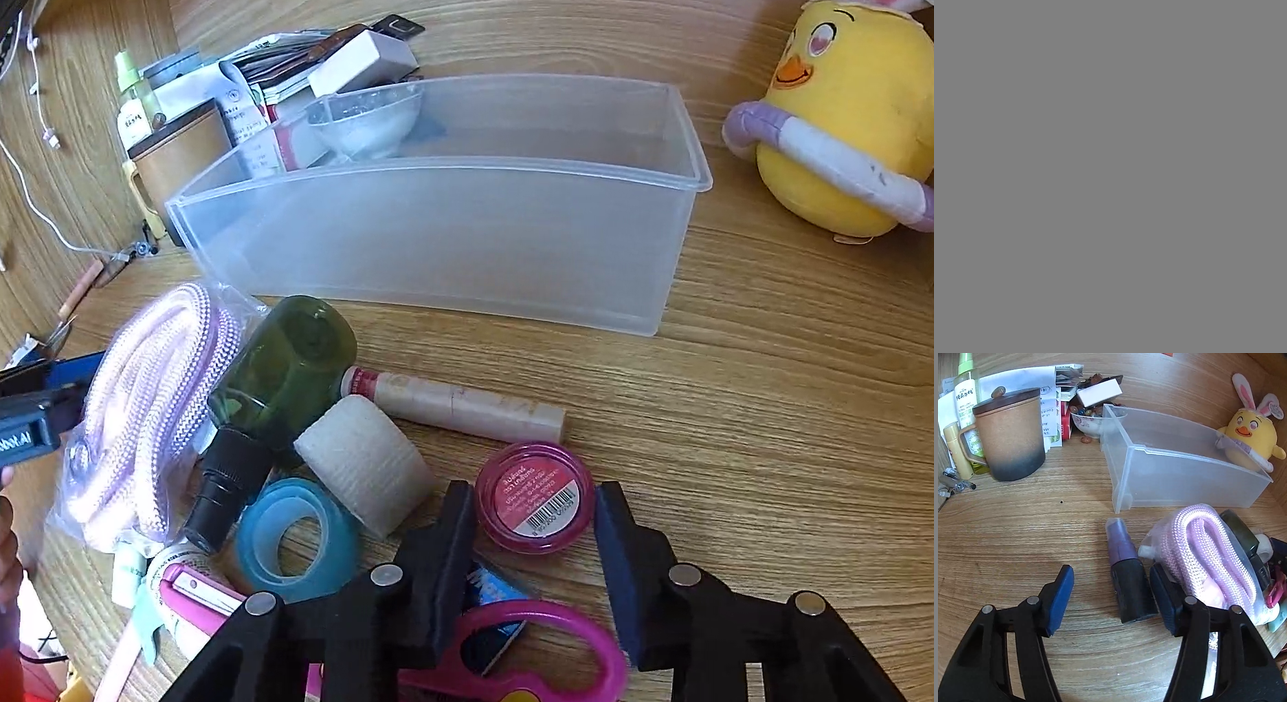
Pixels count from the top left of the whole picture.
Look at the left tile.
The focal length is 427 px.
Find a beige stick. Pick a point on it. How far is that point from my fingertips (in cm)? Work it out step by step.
Where the fingertips would meet: pixel (535, 509), depth ~ 12.9 cm
Beige stick: pixel (465, 409), depth ~ 14.0 cm
Ahead = object depth - fingertip depth = 14.0 - 12.9 = 1.1 cm
Right of the fingertips ~ -2.3 cm
Down from the fingertips ~ -3.0 cm
Distance = sqrt(ahead**2 + right**2 + down**2) = sqrt(1.1**2 + (-2.3)**2 + (-3.0)**2) = 3.9 cm
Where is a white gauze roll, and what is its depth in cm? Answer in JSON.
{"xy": [369, 465], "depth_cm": 10.3}
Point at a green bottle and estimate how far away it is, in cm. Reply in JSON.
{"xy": [293, 369], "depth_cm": 12.4}
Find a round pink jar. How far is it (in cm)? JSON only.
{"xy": [537, 495], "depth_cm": 11.8}
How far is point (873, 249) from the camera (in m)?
0.22
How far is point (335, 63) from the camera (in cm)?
24.5
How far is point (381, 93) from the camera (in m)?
0.23
